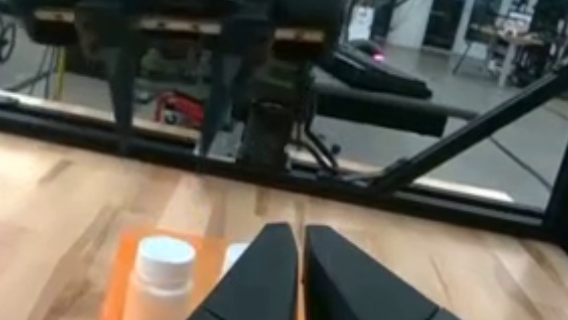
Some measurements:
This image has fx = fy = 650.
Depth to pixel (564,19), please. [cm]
Depth: 481.2 cm.
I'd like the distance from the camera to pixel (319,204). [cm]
About 79.8 cm.
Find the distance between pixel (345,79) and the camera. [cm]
About 129.0 cm.
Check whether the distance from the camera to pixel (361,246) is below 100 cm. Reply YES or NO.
YES.
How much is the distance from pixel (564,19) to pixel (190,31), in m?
Estimated: 5.012 m.
